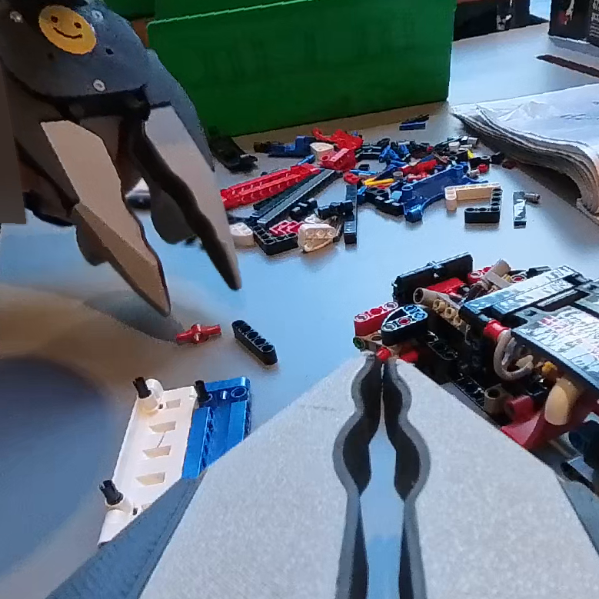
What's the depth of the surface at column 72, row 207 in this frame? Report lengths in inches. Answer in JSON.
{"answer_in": 12.8}

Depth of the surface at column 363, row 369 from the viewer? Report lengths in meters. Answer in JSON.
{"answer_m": 0.125}

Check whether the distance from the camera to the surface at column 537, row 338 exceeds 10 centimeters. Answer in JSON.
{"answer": true}

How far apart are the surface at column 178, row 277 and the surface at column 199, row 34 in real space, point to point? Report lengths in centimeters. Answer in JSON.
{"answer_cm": 28.1}

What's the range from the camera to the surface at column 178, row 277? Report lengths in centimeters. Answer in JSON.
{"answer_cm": 41.7}

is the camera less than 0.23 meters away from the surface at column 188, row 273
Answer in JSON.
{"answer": false}

